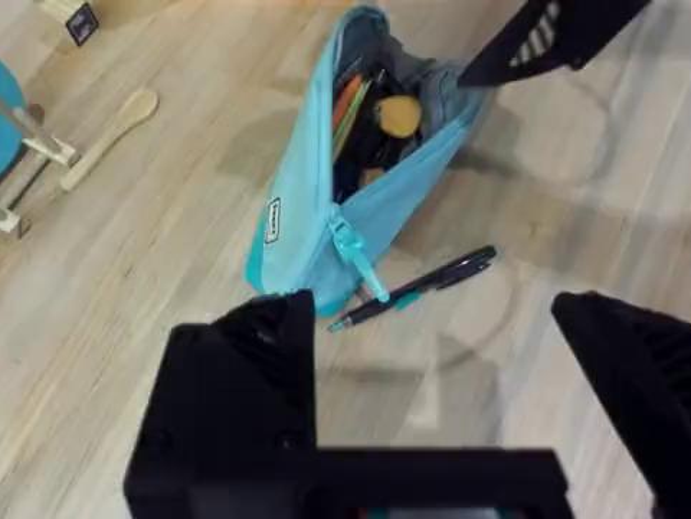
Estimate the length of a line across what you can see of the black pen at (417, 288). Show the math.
Actual size: about 14.4 cm
Opposite edges: (328, 329), (496, 253)
Size in the image = sqrt((496 - 328)^2 + (329 - 253)^2) = 184 px
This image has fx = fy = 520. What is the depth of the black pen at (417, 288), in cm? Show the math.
Distance = focal length * actual size / size in the image = 520 * 14.4 / 184 = 40.7 cm
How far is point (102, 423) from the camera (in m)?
0.378
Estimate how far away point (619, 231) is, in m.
0.428
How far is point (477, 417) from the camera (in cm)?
38.4
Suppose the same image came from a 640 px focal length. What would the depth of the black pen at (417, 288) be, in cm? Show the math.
Distance = focal length * actual size / size in the image = 640 * 14.4 / 184 = 50.1 cm
